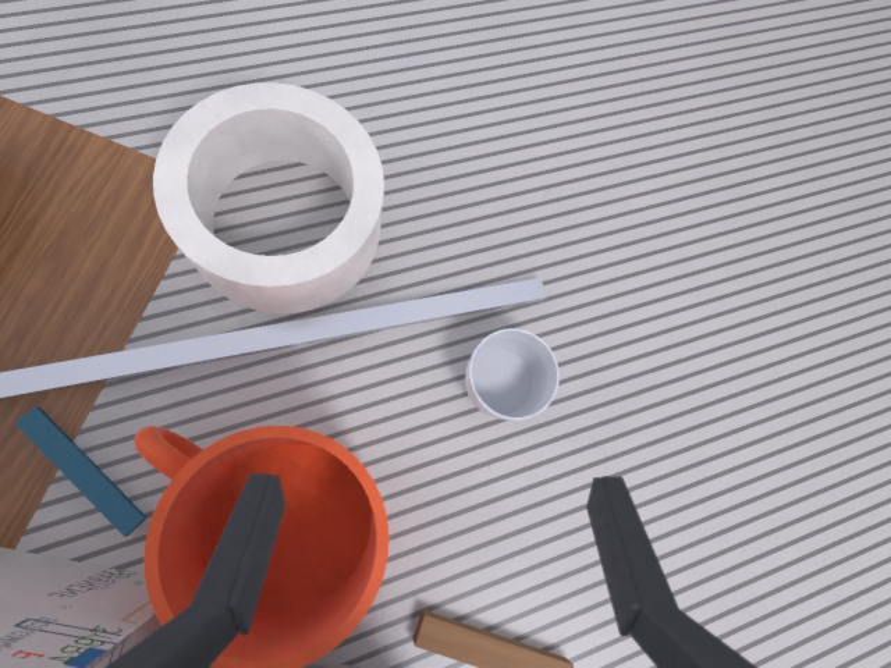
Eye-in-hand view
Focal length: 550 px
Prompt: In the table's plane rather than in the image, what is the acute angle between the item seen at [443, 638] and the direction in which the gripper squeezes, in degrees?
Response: 19 deg

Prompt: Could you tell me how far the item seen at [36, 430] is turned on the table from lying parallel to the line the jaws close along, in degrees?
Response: 43 deg

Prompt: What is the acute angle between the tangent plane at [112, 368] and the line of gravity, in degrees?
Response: 89 deg

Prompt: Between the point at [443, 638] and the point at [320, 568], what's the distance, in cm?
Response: 6.7 cm

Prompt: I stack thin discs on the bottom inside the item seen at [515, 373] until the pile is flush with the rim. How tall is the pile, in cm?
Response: 3.0 cm

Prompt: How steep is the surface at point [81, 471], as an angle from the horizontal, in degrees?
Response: 0 deg

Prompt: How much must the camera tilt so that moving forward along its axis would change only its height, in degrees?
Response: 16 deg

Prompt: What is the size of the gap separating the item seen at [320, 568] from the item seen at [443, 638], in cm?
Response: 3.4 cm

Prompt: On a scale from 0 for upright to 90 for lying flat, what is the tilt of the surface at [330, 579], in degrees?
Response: 90 deg

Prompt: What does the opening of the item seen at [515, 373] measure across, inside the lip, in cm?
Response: 4.4 cm

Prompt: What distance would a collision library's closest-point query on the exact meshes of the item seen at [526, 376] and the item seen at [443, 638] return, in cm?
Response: 9.9 cm

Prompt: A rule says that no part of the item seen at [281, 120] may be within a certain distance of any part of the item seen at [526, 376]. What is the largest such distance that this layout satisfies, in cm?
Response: 7.3 cm

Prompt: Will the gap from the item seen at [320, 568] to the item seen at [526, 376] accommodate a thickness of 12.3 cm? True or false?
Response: false

